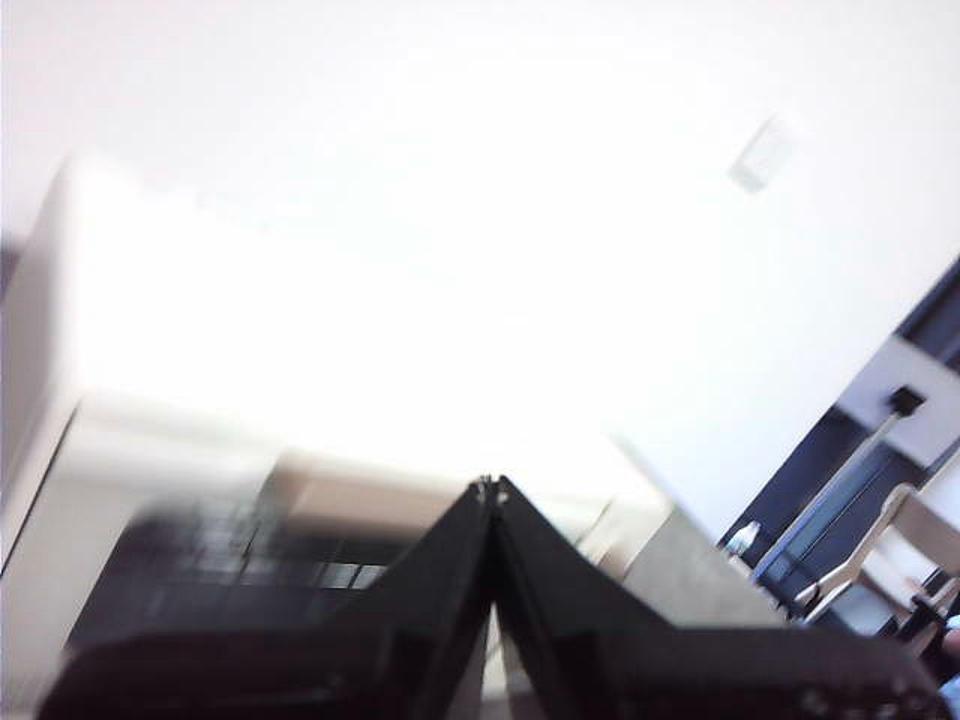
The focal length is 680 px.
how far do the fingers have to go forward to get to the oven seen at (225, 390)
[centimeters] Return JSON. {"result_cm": 13.4}
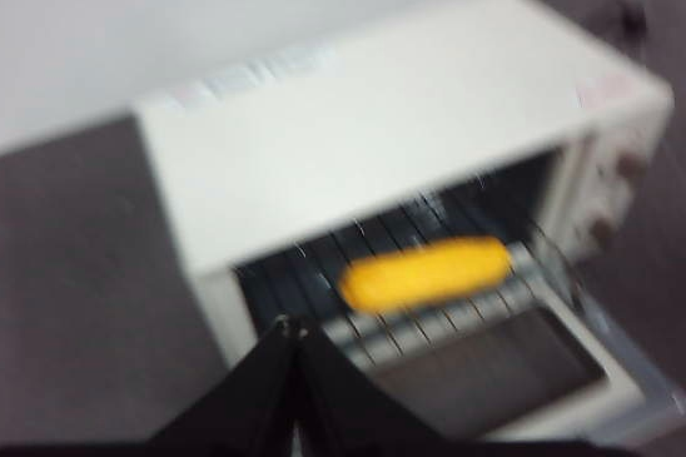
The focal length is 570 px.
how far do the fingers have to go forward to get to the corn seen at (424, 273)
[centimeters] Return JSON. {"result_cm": 30.4}
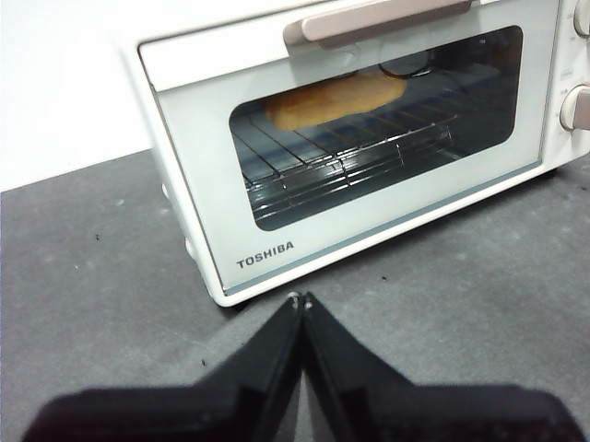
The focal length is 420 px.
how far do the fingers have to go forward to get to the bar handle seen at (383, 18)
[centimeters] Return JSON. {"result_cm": 13.2}
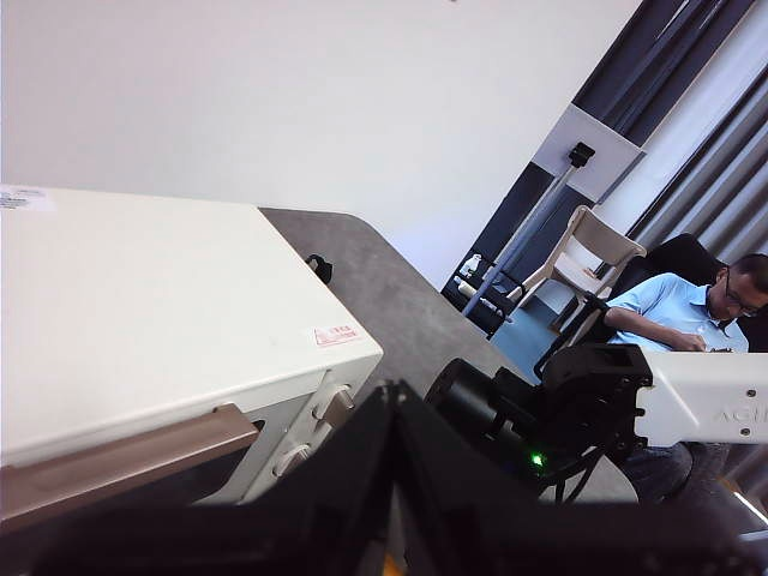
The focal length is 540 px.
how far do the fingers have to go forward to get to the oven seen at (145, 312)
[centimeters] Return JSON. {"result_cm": 19.6}
